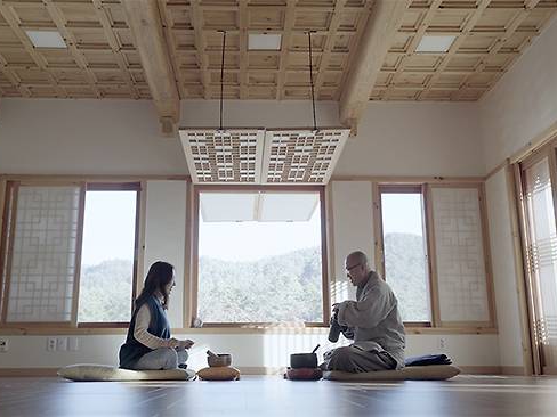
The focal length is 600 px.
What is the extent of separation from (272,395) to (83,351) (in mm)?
4369

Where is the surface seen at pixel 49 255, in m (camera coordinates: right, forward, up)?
(-2.43, 6.31, -0.50)

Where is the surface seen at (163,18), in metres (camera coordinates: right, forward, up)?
(-0.98, 5.07, 1.62)

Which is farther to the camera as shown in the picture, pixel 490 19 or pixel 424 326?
pixel 424 326

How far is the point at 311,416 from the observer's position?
1.41m

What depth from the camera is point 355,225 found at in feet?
21.5

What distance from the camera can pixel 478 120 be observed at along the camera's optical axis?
6.96 meters

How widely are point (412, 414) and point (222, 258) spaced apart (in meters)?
5.27

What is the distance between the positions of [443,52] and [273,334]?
3303mm

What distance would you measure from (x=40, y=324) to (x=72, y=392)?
4.01 metres

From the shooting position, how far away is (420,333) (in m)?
6.28

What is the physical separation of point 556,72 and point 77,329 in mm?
5169

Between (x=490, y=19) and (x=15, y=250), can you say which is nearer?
(x=490, y=19)

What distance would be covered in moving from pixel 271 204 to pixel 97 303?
7.17 feet

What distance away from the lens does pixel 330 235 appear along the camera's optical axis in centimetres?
651

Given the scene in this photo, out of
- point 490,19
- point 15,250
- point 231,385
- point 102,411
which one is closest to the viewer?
point 102,411

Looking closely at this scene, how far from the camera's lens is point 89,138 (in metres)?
6.64

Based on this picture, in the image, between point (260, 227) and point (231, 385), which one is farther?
point (260, 227)

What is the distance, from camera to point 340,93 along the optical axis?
664cm

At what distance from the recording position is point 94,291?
6.30 meters

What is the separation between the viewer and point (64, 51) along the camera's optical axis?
5700 mm

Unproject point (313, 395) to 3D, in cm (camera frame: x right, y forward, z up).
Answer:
(13, 219, -69)

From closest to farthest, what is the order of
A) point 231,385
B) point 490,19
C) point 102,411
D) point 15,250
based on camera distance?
point 102,411 < point 231,385 < point 490,19 < point 15,250
